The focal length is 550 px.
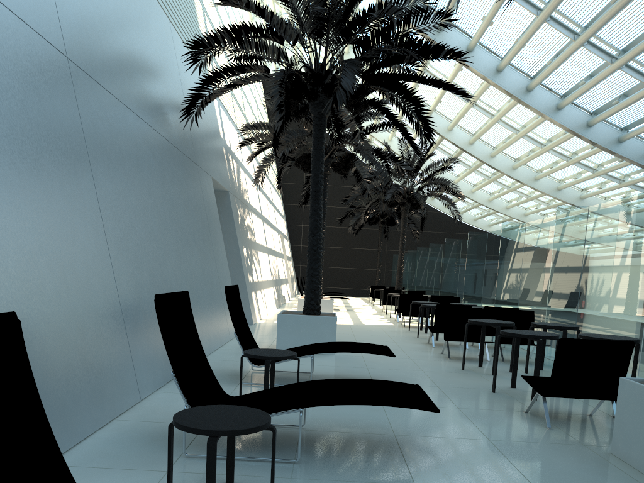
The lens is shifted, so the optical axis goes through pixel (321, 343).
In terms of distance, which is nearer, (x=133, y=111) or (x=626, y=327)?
(x=133, y=111)

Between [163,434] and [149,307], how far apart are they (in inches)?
86.1

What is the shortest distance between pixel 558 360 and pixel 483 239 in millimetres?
9983

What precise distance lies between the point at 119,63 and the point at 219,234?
186 inches

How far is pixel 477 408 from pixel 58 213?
4.43m

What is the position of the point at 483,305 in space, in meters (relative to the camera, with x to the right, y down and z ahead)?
(4.28, -1.01, 14.48)

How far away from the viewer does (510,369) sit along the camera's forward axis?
27.6 ft

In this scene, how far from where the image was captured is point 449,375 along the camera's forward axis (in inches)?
309

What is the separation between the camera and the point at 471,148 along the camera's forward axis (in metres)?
20.8

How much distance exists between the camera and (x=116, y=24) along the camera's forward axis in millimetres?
6687

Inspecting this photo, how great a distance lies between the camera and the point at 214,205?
1110cm

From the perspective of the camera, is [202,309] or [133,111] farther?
[202,309]

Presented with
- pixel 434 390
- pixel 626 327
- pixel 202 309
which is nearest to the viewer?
pixel 434 390

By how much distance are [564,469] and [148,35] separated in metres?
8.07

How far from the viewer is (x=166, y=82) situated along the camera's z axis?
8.78m

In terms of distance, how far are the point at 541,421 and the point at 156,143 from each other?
608 cm

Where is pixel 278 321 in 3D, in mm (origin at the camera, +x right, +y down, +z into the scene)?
(-731, -376, 9174)

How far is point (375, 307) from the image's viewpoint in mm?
24131

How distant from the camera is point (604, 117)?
1407 cm

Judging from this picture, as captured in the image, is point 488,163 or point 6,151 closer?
point 6,151

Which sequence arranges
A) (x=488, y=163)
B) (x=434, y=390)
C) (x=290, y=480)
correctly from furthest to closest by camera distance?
(x=488, y=163) > (x=434, y=390) > (x=290, y=480)

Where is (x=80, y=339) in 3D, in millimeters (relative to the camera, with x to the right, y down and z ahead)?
(-1939, -34, 4396)

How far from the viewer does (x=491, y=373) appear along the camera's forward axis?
8.19 m
